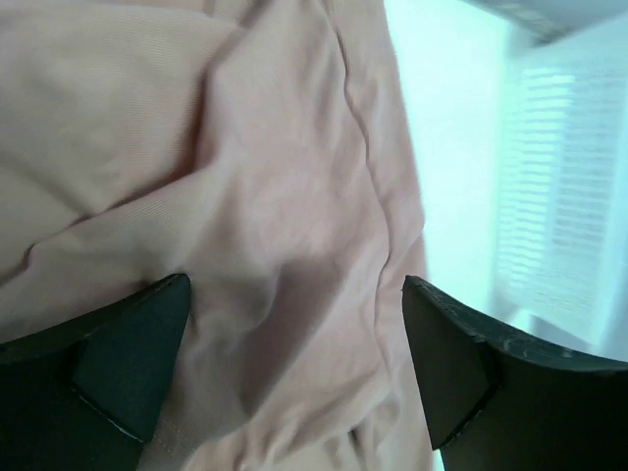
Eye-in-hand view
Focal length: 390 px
Is the surface at [502, 414] less than 6cm from the camera? Reply YES or NO.
Answer:
NO.
Compute the depth of the surface at [186, 321] in camera coordinates.
Answer:
Roughly 15.1cm.
Estimate the distance between the camera and the surface at [581, 51].
Answer:
Roughly 33.8cm.
Who is nearer to the camera, the surface at [599, 146] or the surface at [348, 390]?
Answer:
The surface at [348, 390].
